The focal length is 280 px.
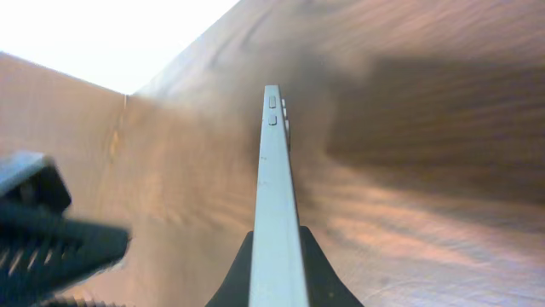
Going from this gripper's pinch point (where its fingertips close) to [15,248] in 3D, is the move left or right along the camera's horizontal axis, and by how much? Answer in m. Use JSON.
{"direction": "left", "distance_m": 0.095}

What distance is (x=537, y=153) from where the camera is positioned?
0.137m

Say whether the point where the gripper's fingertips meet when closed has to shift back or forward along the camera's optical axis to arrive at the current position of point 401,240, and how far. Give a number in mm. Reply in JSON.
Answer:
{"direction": "forward", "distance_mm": 80}

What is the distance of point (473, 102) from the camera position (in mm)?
163

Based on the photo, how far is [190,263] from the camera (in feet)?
1.150

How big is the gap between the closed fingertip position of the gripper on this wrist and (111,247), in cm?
6.4

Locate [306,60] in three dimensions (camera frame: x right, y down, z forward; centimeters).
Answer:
(3.7, -9.4, 28.1)

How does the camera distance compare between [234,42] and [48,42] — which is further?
[48,42]

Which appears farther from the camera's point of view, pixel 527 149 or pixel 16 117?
pixel 16 117

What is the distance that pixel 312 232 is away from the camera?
22.6 cm

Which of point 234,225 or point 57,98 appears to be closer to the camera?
point 234,225

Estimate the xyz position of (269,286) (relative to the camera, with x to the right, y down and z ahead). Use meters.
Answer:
(0.000, 0.030, 0.062)

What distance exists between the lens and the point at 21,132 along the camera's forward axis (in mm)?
669

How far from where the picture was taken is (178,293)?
13.99 inches

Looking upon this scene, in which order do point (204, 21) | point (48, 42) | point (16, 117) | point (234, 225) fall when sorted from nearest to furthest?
point (234, 225), point (204, 21), point (48, 42), point (16, 117)

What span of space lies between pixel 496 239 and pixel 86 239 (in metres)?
0.192

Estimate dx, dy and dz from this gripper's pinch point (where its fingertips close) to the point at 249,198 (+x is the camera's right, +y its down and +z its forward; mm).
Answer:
(-22, 14, 201)

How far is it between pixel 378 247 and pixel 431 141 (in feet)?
0.254

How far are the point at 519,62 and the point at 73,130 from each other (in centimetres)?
89.3

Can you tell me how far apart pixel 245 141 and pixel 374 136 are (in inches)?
6.31

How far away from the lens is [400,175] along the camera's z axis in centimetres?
18.4

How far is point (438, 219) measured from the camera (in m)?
0.162

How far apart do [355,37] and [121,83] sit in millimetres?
734

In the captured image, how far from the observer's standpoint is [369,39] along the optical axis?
23.0 centimetres

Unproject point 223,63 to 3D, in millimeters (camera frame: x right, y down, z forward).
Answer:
(-70, -134, 416)

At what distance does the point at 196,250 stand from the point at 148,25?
16.54 inches

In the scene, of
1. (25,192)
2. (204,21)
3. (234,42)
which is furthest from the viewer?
(204,21)
